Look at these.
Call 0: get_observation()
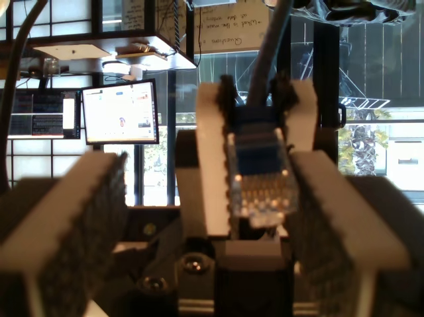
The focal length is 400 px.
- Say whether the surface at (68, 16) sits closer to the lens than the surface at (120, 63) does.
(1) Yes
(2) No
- 2
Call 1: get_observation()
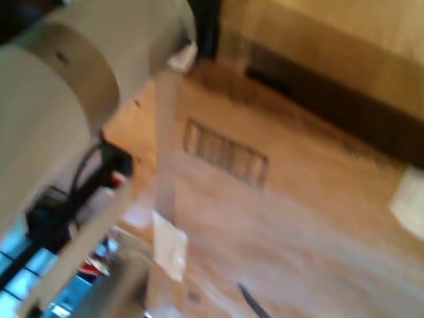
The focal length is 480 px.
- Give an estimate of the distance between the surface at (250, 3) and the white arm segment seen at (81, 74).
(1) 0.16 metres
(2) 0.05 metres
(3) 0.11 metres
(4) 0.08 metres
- 1
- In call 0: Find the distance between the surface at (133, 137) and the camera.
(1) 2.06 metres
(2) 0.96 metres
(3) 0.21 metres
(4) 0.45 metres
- 1
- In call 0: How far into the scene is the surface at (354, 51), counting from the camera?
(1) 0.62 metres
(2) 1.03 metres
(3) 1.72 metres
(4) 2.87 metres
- 4
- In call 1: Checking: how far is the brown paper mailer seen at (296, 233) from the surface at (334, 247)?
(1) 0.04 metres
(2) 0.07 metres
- 1
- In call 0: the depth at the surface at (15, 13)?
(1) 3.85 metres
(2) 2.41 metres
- 2
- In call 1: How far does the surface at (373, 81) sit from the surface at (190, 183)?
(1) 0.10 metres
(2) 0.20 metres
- 2
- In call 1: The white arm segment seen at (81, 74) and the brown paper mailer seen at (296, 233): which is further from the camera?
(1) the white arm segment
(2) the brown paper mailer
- 2
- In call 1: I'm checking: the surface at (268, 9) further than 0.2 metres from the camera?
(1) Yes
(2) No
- 1
